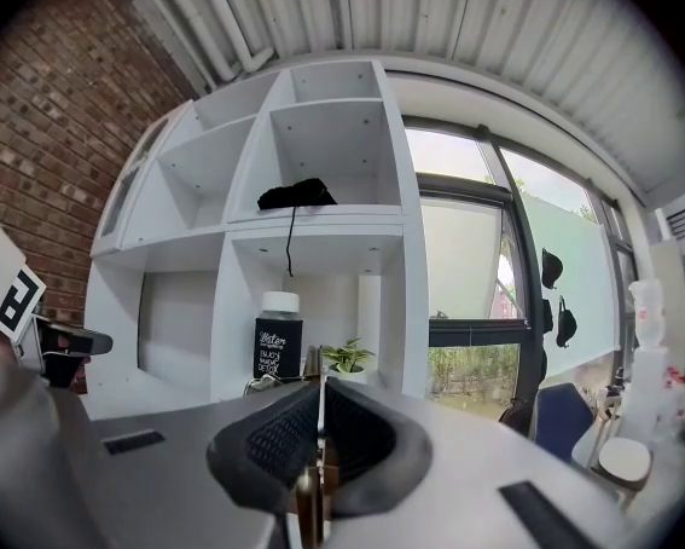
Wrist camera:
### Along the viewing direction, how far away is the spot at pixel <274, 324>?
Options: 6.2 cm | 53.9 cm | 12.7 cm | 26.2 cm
26.2 cm

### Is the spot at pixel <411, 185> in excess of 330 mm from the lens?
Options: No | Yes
No

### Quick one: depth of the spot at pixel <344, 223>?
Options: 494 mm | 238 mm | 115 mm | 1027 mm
238 mm

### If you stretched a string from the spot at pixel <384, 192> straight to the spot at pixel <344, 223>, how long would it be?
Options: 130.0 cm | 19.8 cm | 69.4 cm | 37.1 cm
19.8 cm

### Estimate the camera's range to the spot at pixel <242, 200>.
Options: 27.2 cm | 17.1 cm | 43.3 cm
27.2 cm

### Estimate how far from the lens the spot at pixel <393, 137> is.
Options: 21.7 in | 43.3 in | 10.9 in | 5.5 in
10.9 in

